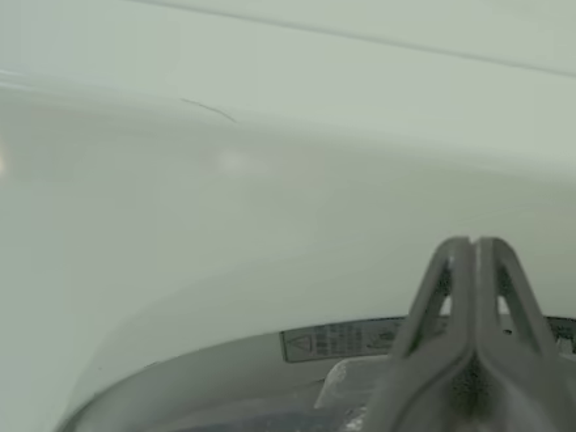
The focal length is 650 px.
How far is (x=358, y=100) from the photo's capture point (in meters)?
0.161

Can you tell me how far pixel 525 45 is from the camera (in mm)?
183

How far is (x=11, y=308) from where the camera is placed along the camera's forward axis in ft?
0.726

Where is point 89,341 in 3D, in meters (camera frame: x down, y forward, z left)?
(0.040, 0.231, 0.062)

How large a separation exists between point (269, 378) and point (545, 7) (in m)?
0.153

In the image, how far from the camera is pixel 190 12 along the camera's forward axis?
174mm

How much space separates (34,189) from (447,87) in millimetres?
106

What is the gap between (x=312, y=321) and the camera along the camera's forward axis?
8.00 inches

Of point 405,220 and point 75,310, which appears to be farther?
point 75,310

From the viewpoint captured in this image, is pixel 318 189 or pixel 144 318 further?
pixel 144 318

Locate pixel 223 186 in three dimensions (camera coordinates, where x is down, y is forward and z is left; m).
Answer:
(-0.007, 0.167, 0.015)

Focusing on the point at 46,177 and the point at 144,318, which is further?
the point at 144,318

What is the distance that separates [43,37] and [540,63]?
0.127 meters

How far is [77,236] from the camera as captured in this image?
19.1cm

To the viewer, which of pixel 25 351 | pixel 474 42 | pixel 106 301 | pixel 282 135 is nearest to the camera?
pixel 282 135

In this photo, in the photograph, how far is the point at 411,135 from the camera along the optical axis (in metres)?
0.155

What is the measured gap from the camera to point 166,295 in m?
0.207

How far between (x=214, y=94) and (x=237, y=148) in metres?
0.013

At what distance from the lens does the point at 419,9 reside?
18.8cm

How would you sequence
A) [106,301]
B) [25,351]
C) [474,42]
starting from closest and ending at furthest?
[474,42]
[106,301]
[25,351]

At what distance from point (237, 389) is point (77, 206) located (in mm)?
84

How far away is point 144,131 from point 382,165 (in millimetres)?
55

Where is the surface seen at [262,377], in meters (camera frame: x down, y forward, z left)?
(0.054, 0.225, 0.008)
